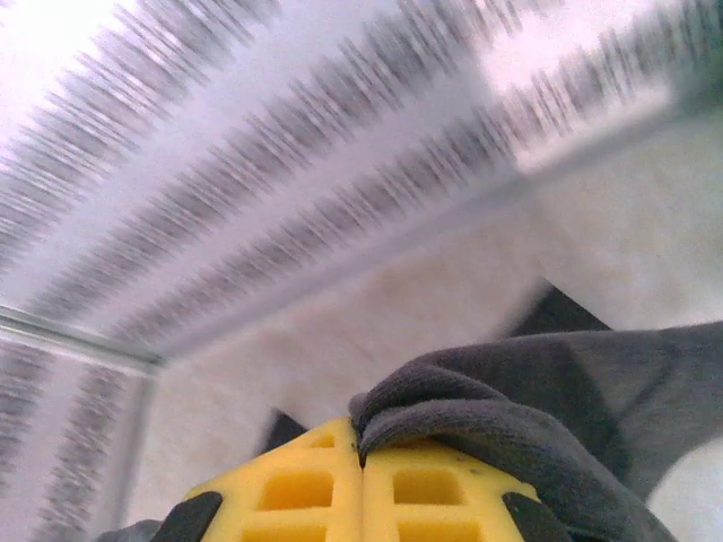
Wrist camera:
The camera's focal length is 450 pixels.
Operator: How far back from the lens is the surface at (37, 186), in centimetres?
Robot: about 50.0 centimetres
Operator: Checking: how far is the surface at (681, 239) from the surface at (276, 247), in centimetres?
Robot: about 45.4 centimetres
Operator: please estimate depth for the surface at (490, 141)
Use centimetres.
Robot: about 46.2 centimetres
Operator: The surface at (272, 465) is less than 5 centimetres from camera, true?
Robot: no
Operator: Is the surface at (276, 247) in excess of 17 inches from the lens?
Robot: yes
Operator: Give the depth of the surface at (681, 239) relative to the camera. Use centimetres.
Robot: about 37.3 centimetres
